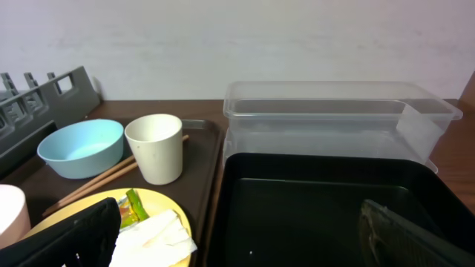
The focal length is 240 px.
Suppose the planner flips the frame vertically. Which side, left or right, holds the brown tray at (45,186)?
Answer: left
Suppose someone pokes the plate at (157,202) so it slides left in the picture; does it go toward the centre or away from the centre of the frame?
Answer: away from the centre
